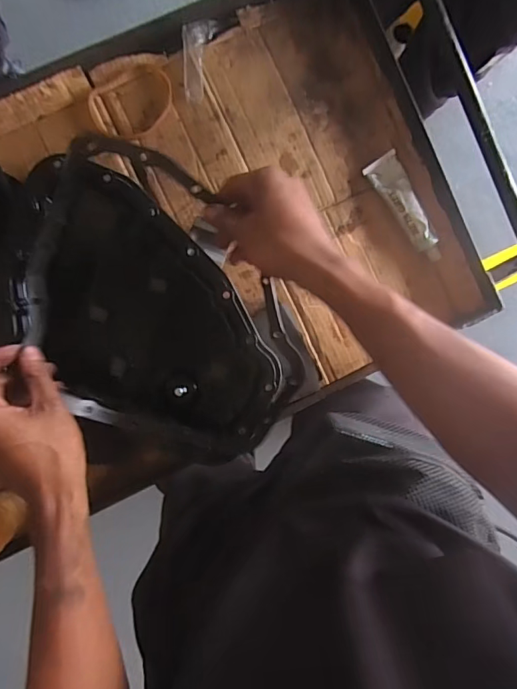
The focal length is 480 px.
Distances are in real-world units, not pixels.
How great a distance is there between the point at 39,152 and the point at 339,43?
0.38m

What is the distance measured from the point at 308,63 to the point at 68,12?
3.499 ft

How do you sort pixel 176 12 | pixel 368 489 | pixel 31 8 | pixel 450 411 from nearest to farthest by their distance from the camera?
pixel 450 411 < pixel 368 489 < pixel 176 12 < pixel 31 8

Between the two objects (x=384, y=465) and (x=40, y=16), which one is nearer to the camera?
(x=384, y=465)

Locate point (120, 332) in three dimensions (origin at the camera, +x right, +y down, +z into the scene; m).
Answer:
(-0.158, -0.014, 0.548)

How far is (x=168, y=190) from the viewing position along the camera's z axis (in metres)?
0.55

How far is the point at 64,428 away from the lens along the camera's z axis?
1.335 feet

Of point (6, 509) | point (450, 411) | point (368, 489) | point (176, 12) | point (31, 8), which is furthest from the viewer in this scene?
point (31, 8)

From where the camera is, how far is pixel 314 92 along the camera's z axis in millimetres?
571

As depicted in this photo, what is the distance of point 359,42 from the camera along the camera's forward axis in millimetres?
572

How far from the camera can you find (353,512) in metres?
0.39

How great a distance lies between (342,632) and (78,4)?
1.57 m

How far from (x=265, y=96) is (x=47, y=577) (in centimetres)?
54.0

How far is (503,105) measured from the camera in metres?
1.39

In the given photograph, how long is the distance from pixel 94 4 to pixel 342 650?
1.61m

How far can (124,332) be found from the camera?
54.8cm

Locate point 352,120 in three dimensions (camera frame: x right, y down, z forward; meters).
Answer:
(0.114, -0.272, 0.577)

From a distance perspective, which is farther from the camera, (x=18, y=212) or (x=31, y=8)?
(x=31, y=8)

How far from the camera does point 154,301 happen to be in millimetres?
546

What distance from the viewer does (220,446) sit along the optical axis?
506 mm

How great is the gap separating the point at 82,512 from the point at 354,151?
19.31 inches

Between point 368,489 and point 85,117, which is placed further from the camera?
point 85,117

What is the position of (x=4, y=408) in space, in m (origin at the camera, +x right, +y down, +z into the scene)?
(-0.208, 0.053, 0.390)
